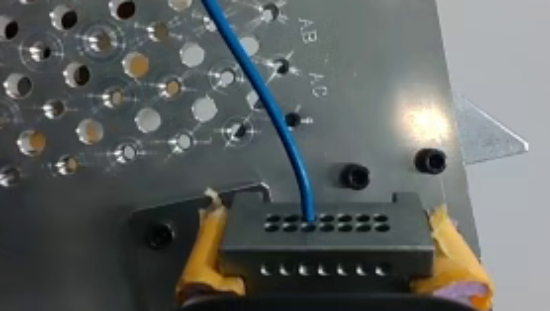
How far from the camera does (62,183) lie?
0.711ft

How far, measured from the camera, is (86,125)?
216mm

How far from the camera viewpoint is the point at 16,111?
0.703 ft

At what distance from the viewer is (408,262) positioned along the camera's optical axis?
0.390 ft

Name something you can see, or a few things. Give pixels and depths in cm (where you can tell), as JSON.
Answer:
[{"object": "blue cable", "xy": [232, 42]}, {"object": "grey connector block", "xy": [325, 236], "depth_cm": 12.3}]

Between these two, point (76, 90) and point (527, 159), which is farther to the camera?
point (527, 159)

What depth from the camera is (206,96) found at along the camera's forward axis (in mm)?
217

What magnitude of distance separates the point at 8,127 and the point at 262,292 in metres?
0.132

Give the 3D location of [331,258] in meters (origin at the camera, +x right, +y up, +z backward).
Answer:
(0.011, -0.021, -0.120)

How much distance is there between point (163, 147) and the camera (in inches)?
8.56

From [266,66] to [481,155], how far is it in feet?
0.318

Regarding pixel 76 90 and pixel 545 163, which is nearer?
pixel 76 90

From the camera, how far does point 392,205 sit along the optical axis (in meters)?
0.135

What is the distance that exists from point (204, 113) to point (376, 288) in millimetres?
114

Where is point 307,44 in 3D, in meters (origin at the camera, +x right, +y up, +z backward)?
(0.012, 0.041, -0.218)

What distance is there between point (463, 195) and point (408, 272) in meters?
0.114

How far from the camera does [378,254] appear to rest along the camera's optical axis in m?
0.119

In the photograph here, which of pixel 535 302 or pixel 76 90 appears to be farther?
pixel 535 302
